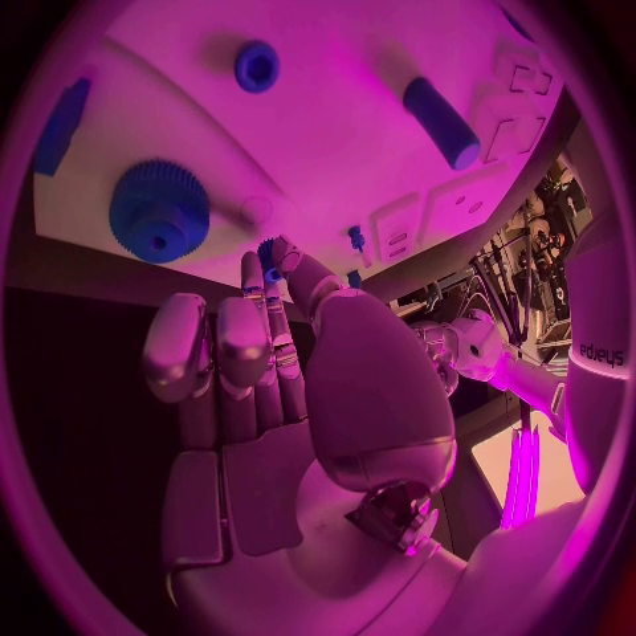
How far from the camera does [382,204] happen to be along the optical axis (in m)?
0.144

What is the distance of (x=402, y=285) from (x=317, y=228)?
39.6 cm

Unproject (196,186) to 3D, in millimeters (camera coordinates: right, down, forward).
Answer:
(-60, -55, 71)

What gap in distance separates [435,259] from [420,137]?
328mm

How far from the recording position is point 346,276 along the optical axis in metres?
0.275

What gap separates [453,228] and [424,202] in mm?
121

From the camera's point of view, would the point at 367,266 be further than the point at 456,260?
No

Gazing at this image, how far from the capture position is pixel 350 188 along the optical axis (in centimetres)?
11.8

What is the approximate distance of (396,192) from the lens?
133 mm

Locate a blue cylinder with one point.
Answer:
[441,123]

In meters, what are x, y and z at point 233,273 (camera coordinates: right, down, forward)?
(-0.082, -0.037, 0.173)

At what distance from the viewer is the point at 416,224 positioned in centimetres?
17.8

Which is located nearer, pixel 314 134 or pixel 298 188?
pixel 314 134

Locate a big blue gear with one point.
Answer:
(159, 210)

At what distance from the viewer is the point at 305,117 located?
62mm

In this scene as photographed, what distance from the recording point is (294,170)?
0.088 meters

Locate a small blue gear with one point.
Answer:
(269, 252)

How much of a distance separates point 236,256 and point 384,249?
0.175 metres

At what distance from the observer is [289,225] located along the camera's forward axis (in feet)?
0.453

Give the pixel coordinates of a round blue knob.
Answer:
(257,65)

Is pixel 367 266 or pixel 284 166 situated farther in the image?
pixel 367 266
